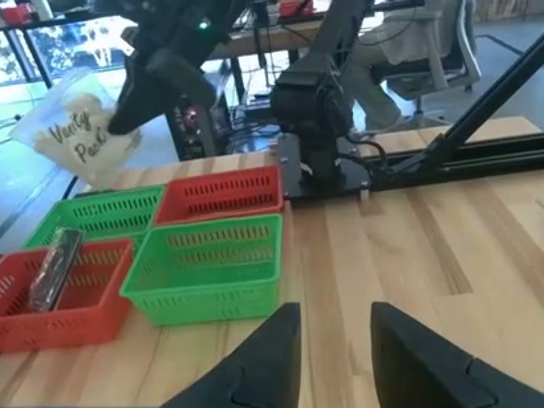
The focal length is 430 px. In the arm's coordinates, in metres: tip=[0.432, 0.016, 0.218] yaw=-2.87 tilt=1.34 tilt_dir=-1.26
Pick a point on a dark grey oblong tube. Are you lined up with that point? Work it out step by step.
Dark grey oblong tube: at (55, 266)
Going straight down, the gripper lands: below the picture
Offset right in the picture: about -0.303 m
Offset up in the picture: about 0.286 m
Picture right, in the arm's axes = (cos(yaw), sin(yaw)) = (cos(-2.87), sin(-2.87)) = (-0.963, -0.268)
Picture up, in the arm's axes = (-sin(yaw), cos(yaw)) = (0.268, -0.963)
Move = offset right * picture right + offset up * picture up = -0.303 * (-0.963, -0.268) + 0.286 * (0.268, -0.963) = (0.368, -0.194) m
New position = tip + move = (0.432, 0.016) + (0.368, -0.194) = (0.800, -0.178) m
Distance to move = sqrt(0.368^2 + (-0.194)^2) = 0.416 m
Lined up (within 0.02 m)? 0.416 >= 0.02, so no
